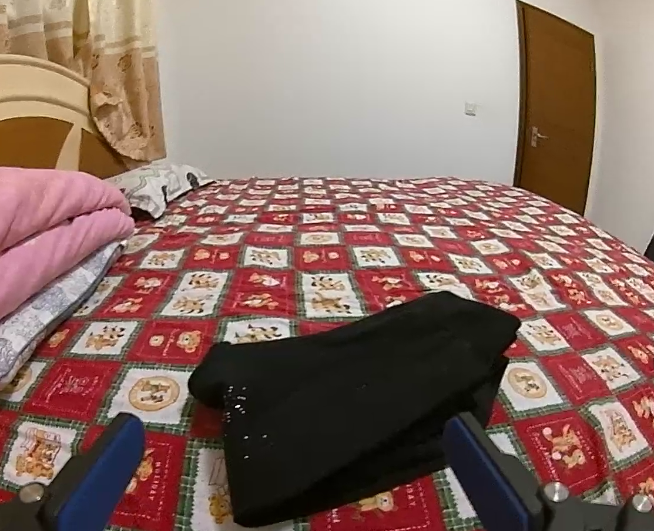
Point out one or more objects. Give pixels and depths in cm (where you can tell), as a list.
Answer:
- curtain (39,30)
- grey pillow (33,335): 31.4 cm
- brown door (559,112): 230.2 cm
- red patchwork bedspread (421,241): 74.6 cm

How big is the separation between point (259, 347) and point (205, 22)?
2425 millimetres

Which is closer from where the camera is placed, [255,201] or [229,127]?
[255,201]

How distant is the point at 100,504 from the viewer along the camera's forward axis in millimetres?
62

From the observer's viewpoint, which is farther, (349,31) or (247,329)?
(349,31)

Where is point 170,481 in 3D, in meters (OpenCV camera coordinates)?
(-0.118, 0.162, 0.218)

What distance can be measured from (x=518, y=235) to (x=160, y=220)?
942 millimetres

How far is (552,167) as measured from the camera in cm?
247.9

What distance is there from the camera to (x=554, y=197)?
8.481 ft

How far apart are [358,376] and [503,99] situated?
2787 mm

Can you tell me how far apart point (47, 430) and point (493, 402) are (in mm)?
435

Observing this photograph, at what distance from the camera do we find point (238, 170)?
228.1 centimetres

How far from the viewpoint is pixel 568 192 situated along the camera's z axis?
2.576 metres

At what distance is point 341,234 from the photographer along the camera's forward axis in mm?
758

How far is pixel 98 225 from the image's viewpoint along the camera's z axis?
1.736ft

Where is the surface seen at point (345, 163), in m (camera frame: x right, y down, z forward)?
(0.134, -0.692, 2.362)

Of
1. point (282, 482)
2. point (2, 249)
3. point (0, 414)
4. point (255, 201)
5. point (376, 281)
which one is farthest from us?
point (255, 201)

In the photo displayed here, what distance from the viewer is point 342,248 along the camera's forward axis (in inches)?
26.98
